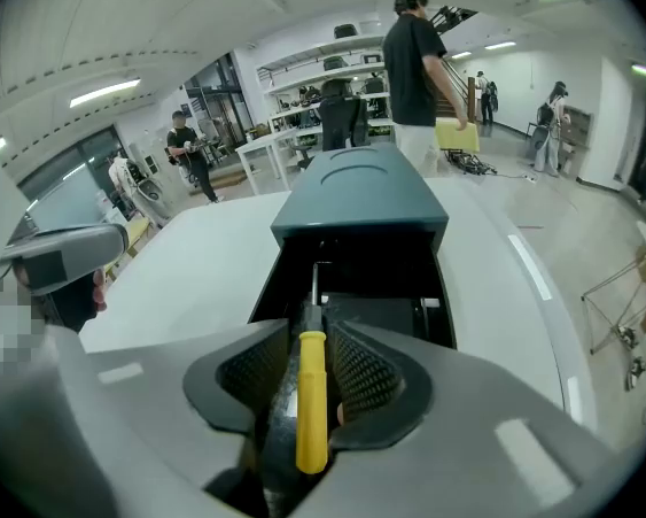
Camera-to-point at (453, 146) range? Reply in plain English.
The point at (453, 146) sits about 59.9 inches away.
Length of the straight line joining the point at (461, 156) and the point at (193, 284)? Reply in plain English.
About 123.8 inches.
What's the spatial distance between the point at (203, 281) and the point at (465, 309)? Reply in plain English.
roughly 13.1 inches
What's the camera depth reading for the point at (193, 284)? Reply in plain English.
The camera is 9.2 inches from the point at (193, 284).
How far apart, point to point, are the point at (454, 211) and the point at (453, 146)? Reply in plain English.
About 88.3 inches apart.
